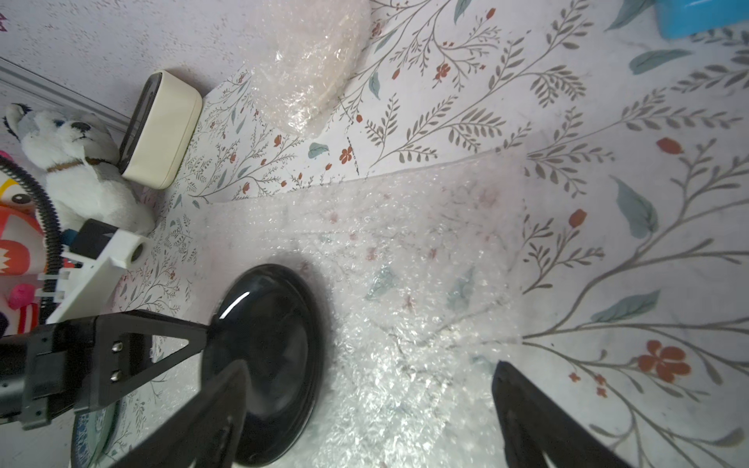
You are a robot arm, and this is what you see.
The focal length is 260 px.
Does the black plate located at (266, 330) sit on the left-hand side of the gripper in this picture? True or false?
true
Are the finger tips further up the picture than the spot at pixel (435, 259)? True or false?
false
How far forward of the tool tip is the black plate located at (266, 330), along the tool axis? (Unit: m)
around 0.122 m
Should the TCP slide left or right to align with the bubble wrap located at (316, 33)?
left
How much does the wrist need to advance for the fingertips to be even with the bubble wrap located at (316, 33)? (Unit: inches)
around 9.6 in
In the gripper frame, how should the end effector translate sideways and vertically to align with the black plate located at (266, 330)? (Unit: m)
left by 0.103 m and down by 0.107 m
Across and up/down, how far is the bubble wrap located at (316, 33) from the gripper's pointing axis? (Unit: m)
left by 0.057 m and up by 0.134 m
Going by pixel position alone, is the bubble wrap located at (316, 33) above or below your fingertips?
above
